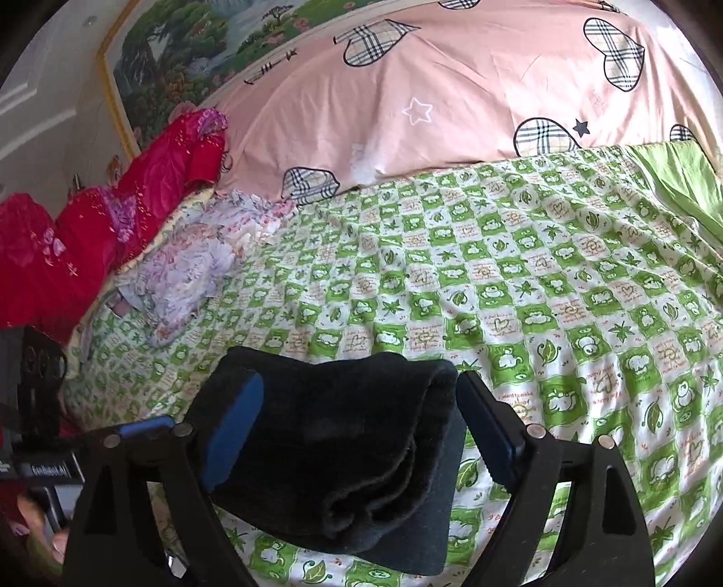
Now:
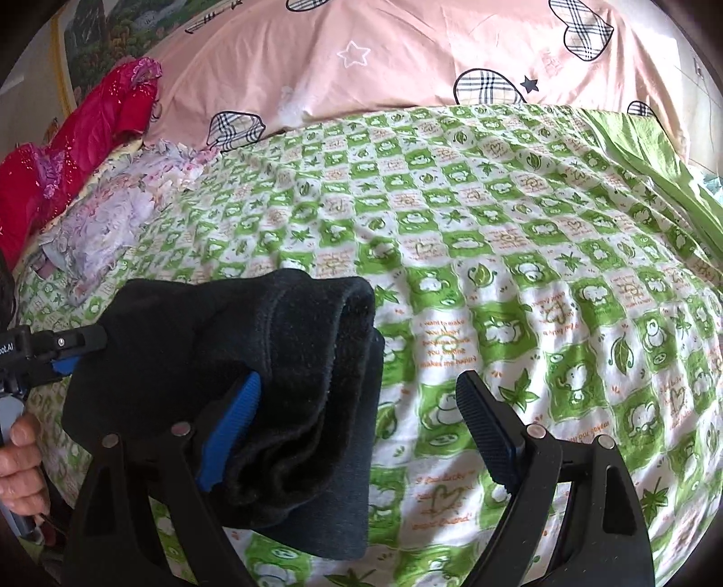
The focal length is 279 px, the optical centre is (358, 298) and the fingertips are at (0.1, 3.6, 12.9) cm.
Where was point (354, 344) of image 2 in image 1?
[439, 411]
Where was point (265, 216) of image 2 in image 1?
[355, 284]
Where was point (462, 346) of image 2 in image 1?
[530, 414]
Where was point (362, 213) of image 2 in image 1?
[446, 286]
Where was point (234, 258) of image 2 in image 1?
[330, 325]
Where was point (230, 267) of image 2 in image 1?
[327, 334]
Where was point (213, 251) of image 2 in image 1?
[308, 316]
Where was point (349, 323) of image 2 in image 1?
[434, 394]
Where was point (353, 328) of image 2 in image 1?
[439, 398]
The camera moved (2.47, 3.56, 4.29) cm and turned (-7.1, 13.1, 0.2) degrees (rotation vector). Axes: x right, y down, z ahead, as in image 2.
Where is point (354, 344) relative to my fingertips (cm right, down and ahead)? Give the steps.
Match in image 1: (439, 411)
Lens distortion: too large to triangulate
Depth by eye ≈ 13.6 cm
Right of the camera = (x - centre x) * depth / focal length = (354 - 358) * 13.6 / 279 = -0.2 cm
Down from the camera = (y - centre y) * depth / focal length = (344 - 298) * 13.6 / 279 = 2.2 cm
Offset = (right, down, depth) - fingertips = (-0.2, 2.2, 13.6) - (0.1, 3.6, 12.9) = (-0.3, -1.4, 0.7) cm
If I closed now, would that point be between the fingertips? maybe
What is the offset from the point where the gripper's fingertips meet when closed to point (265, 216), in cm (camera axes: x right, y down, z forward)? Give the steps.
Match in image 1: (355, 284)
Lens distortion: too large to triangulate
Depth by eye ≈ 32.6 cm
Right of the camera ≈ -11.6 cm
Down from the camera ≈ -10.2 cm
Offset = (right, down, depth) - fingertips = (-11.6, -10.2, 32.6) - (0.1, 3.6, 12.9) = (-11.7, -13.8, 19.7) cm
If I closed now, would that point be between the fingertips? no
